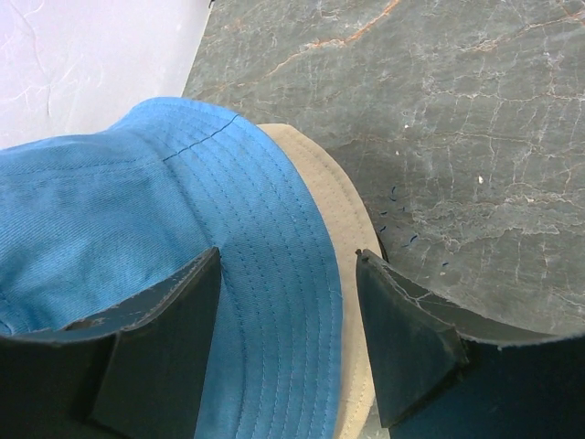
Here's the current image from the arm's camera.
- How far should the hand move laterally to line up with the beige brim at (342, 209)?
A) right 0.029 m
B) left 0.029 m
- A)
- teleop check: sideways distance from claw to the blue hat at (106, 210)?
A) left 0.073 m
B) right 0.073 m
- A)
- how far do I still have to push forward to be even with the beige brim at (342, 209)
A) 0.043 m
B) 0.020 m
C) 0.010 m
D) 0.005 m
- A)
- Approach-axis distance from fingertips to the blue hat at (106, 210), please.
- 0.012 m
